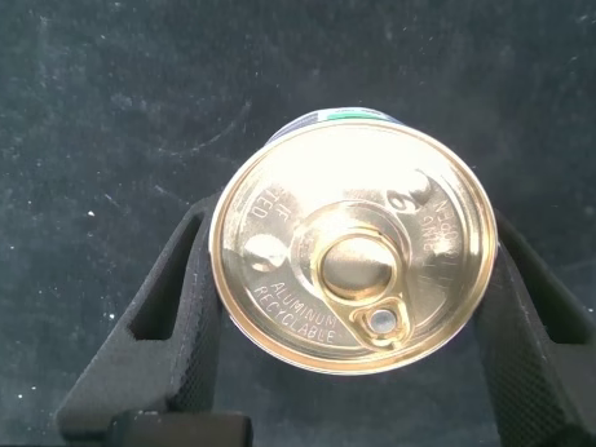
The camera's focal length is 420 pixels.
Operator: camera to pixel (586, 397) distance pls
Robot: 2.6 inches
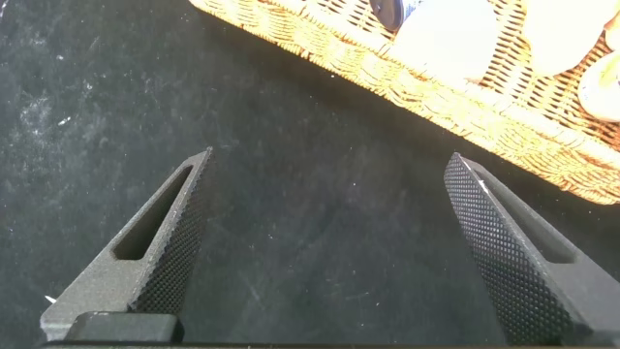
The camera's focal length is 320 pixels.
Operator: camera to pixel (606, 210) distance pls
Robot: 9.3 inches
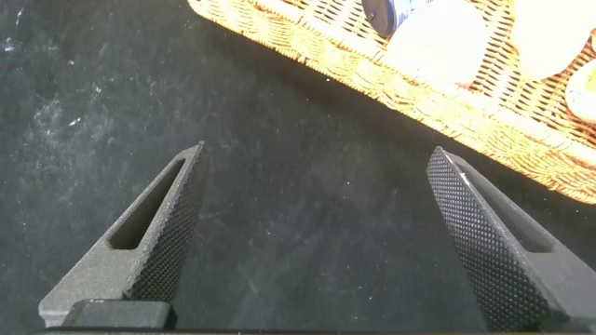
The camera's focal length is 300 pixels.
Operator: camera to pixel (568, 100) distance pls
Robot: 9.2 inches
